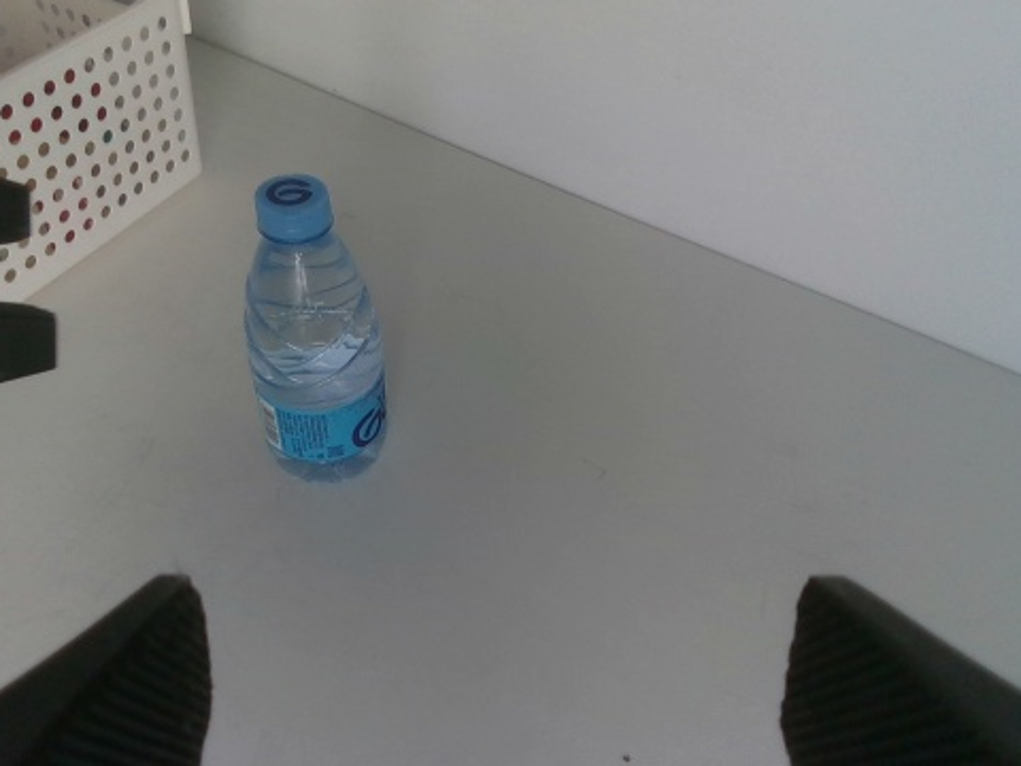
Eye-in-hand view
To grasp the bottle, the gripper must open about 62mm.
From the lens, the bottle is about 444mm away.
